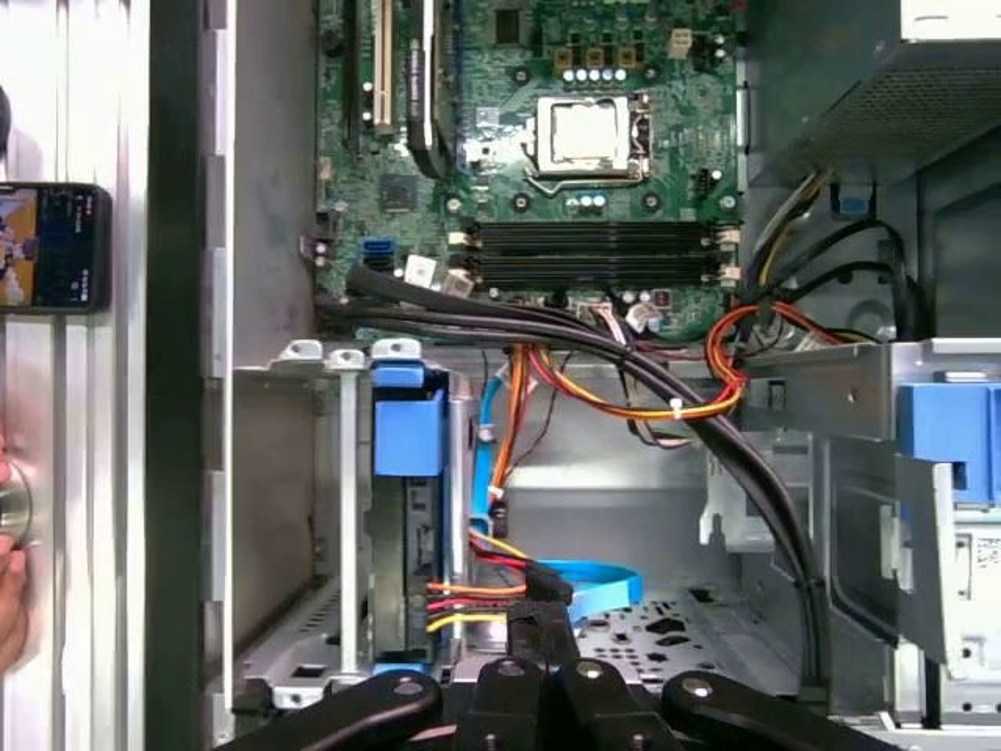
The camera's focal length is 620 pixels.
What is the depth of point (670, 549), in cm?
36.9
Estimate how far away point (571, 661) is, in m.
0.12
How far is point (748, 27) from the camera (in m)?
0.36
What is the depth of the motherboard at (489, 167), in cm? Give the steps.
Real span ≈ 24.4 cm
Edges: (317, 166), (736, 170)
Span in pixels = √((736 - 317)² + (170 - 166)²) = 419 px
Distance = focal length · real span / span in pixels = 620 · 24.4 / 419 = 36.1 cm
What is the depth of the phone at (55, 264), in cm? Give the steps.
Real span ≈ 7.9 cm
Edges: (55, 183), (55, 313)
Span in pixels = 313 - 183 = 130 px
Distance = focal length · real span / span in pixels = 620 · 7.9 / 130 = 37.7 cm
